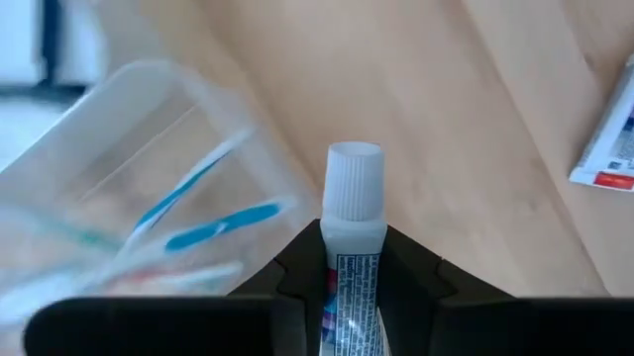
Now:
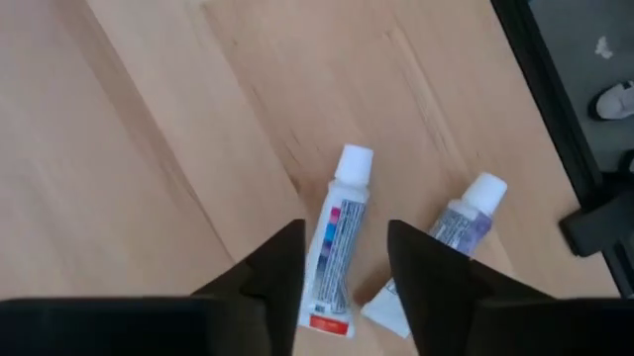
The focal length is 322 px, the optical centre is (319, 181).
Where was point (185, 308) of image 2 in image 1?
on the gripper
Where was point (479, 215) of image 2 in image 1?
out of view
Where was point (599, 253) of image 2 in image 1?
out of view
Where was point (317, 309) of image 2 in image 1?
[611, 166]
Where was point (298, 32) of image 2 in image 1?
out of view
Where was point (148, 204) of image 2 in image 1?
[463, 88]
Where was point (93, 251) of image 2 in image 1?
[421, 127]
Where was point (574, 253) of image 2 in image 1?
out of view
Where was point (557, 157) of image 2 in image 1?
out of view
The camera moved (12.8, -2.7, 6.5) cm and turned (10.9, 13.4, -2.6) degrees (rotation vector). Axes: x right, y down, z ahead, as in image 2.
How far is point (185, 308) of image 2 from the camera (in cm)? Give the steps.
Match in image 1: it moves with the camera, so can't triangulate
Depth by eye: about 3.5 cm
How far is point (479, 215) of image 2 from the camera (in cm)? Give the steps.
Match in image 1: out of view, so can't triangulate
Depth by eye: about 15.8 cm
